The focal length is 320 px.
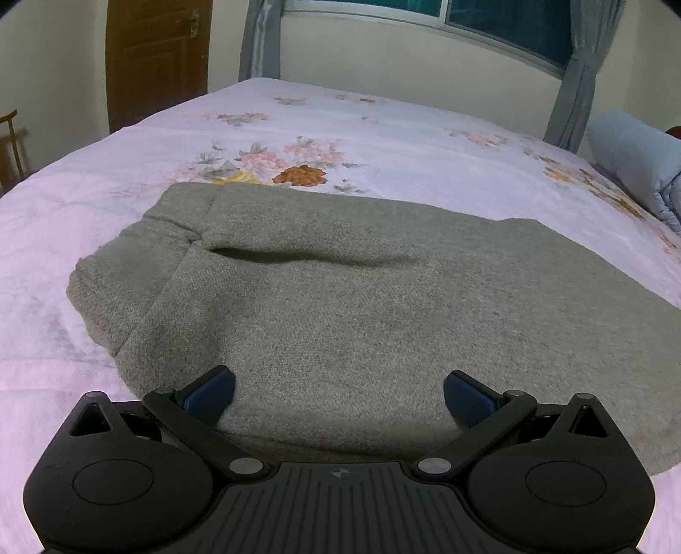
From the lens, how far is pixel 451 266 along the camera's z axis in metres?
0.194

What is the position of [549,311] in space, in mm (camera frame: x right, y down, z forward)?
(143, 21, 187)

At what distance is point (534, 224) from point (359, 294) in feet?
0.742

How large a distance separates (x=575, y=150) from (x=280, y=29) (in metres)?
1.721

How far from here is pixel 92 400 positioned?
0.071 metres

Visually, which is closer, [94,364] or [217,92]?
[94,364]

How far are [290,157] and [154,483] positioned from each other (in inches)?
15.38

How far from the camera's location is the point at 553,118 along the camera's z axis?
1383 mm

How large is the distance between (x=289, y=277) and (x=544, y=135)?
1.961 m

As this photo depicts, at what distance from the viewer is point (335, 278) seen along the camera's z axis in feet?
0.578

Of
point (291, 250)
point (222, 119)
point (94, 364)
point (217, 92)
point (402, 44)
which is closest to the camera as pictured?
point (94, 364)

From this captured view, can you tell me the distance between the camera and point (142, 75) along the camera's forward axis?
1.391 meters

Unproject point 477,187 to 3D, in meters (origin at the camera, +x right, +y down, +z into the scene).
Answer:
(0.177, -0.117, 0.383)

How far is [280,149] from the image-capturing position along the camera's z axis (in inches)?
16.10

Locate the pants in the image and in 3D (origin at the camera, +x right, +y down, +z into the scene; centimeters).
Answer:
[341,300], at (0.0, 1.2, 16.5)

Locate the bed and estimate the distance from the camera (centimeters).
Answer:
(384,140), 49.8 centimeters

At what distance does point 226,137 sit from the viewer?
43.7 cm

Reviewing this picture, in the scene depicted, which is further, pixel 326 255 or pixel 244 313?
pixel 326 255

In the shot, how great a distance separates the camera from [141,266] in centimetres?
14.7
